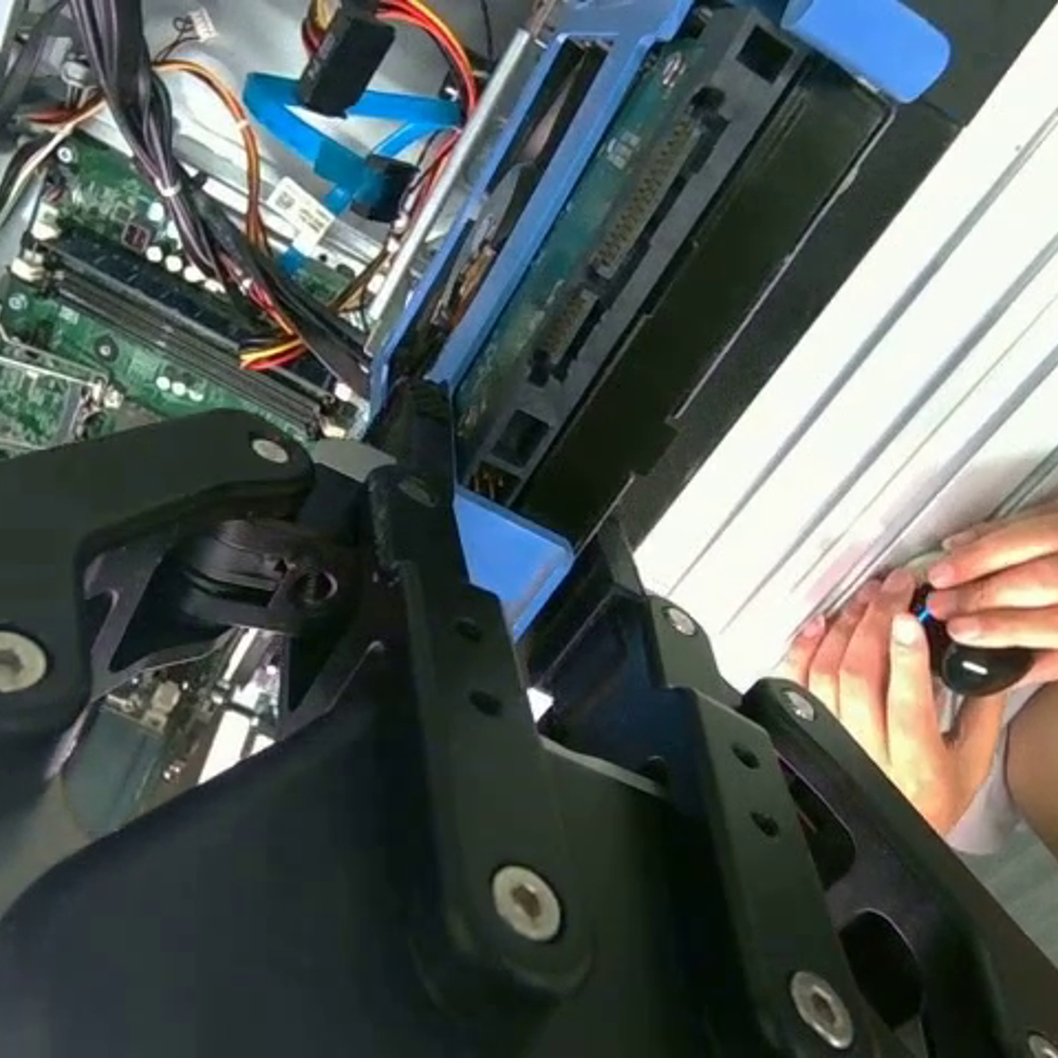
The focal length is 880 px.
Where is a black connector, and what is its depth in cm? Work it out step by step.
Location: (358, 42)
Edge pixels: (320, 49), (371, 78)
Size in pixels = sqrt((371 - 320)**2 + (78 - 49)**2) = 59 px
Actual size ~ 1.4 cm
Depth = focal length * actual size / size in pixels = 880 * 1.4 / 59 = 20.9 cm
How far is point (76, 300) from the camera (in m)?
0.389
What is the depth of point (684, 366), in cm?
12.3
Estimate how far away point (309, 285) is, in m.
0.348
